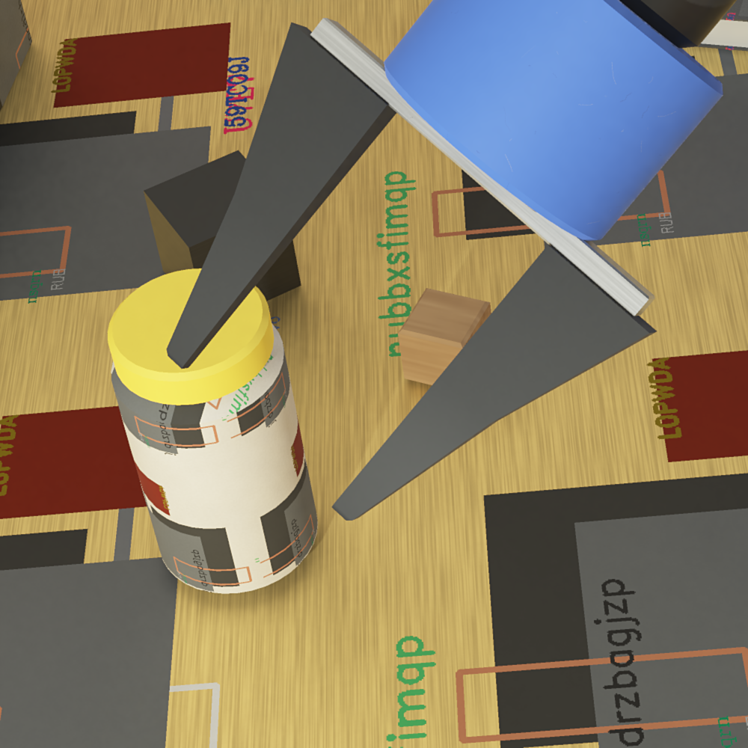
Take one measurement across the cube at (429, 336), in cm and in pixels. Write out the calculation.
Real span ≈ 3.7 cm
Endpoints: (403, 368), (462, 296)
Span in pixels = √((462 - 403)² + (368 - 296)²) = 93 px
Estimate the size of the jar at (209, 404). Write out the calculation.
Real span ≈ 12.2 cm
Endpoints: (172, 272), (260, 587)
Span in pixels = √((260 - 172)² + (587 - 272)²) = 327 px
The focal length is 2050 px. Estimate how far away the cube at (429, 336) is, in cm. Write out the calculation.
Distance = focal length · real span / span in pixels = 2050 · 3.7 / 93 = 81.6 cm
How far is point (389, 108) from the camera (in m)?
0.481
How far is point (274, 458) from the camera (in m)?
0.714
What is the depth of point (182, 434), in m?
0.691
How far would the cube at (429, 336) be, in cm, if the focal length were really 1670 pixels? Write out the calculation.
Distance = focal length · real span / span in pixels = 1670 · 3.7 / 93 = 66.4 cm
